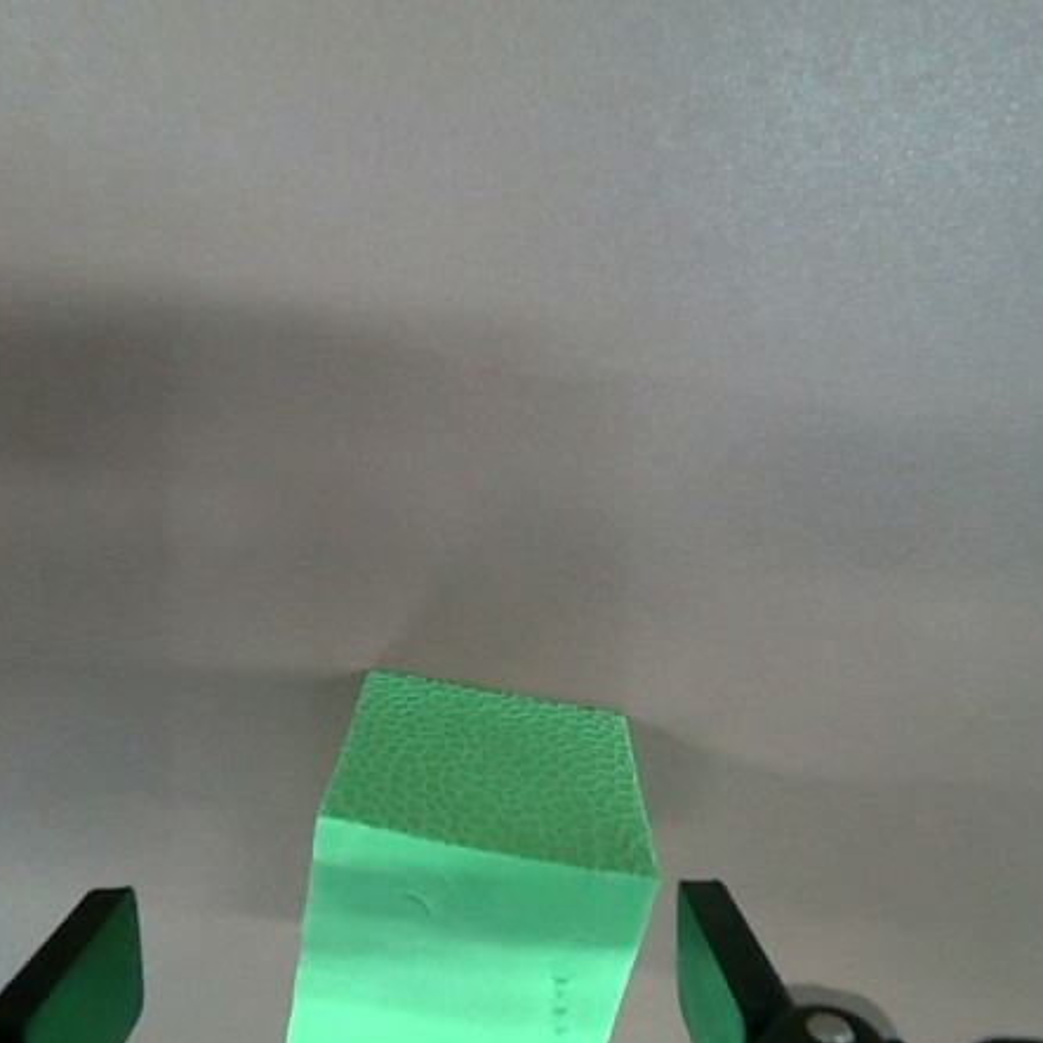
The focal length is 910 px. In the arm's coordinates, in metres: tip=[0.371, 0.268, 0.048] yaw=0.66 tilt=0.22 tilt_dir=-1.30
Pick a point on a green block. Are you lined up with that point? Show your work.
Green block: pixel (469, 905)
Where the gripper would land: (409, 900)
Gap right in the picture ≈ 0.012 m
Gap up in the picture ≈ 0.004 m
Picture right, in the arm's axes = (cos(yaw), sin(yaw)) = (cos(0.66), sin(0.66)) = (0.790, 0.613)
Picture up, in the arm's axes = (-sin(yaw), cos(yaw)) = (-0.613, 0.790)
Move = gap right * picture right + gap up * picture up = 0.012 * (0.790, 0.613) + 0.004 * (-0.613, 0.790) = (0.007, 0.011) m
New position = tip + move = (0.371, 0.268) + (0.007, 0.011) = (0.378, 0.279) m
Distance to move = sqrt(0.007^2 + 0.011^2) = 0.013 m
Lined up (within 0.02 m)? 0.013 < 0.02, so yes
